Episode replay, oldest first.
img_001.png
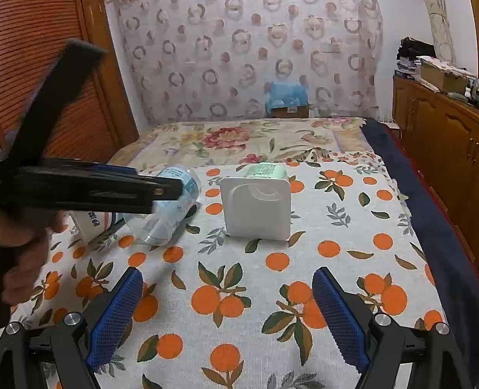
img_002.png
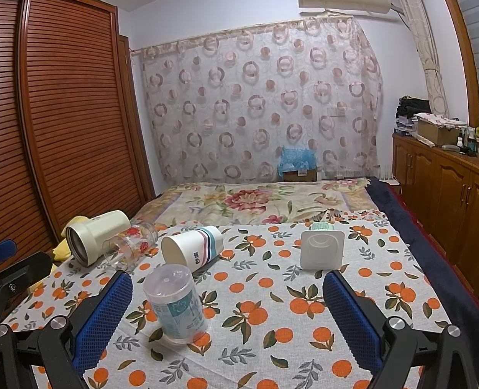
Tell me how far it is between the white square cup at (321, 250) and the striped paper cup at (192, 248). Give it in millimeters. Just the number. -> 188
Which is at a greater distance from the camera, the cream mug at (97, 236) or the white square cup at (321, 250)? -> cream mug
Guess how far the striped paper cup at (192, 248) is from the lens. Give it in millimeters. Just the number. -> 335
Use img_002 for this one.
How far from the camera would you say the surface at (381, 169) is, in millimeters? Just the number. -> 2022
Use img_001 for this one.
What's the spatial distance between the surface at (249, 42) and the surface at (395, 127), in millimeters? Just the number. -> 1428
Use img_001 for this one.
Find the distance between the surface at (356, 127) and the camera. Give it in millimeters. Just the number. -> 1148
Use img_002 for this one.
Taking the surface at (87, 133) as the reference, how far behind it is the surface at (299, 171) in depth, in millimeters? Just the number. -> 1017
